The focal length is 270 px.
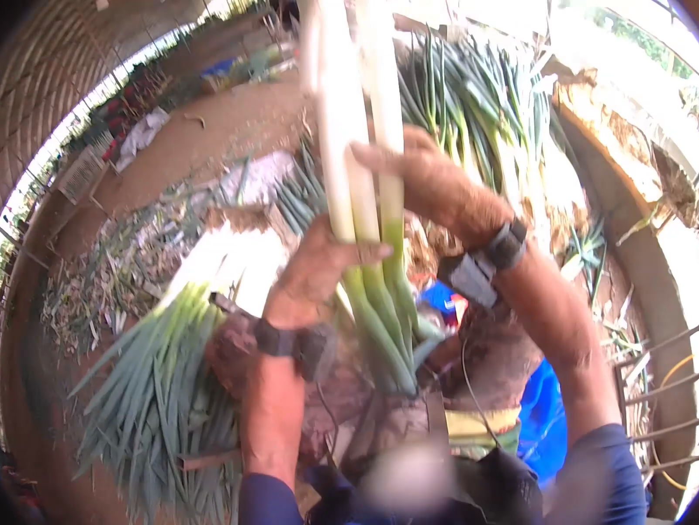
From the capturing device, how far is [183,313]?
555 mm

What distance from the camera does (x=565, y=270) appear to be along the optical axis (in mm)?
826

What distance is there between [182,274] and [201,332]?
242mm

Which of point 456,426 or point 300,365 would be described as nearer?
point 300,365

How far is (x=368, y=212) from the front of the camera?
271mm

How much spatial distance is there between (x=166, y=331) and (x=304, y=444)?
394 millimetres

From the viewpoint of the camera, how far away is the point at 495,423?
37.2 cm

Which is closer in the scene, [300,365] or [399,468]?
[300,365]

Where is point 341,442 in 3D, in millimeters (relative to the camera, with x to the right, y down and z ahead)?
(-15, 321, 401)

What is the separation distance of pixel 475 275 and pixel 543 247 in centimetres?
74.3

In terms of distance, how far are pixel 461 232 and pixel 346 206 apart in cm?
11.4

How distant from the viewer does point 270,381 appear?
11.14 inches

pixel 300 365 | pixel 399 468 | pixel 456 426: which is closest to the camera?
pixel 300 365

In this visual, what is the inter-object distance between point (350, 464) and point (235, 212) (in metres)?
0.753

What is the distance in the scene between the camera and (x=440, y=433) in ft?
1.185

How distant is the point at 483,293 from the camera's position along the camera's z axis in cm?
24.3

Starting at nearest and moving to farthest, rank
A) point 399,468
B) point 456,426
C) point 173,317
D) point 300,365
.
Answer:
point 300,365, point 399,468, point 456,426, point 173,317

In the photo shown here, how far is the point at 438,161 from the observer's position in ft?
0.683

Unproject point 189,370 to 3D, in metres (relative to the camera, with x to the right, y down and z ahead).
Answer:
(-0.342, 0.228, 0.466)

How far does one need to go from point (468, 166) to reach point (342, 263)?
75.4cm

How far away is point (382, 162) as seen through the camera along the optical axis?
213mm

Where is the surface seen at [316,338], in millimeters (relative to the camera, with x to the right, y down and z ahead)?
(-34, 79, 271)

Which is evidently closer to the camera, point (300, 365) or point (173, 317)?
point (300, 365)
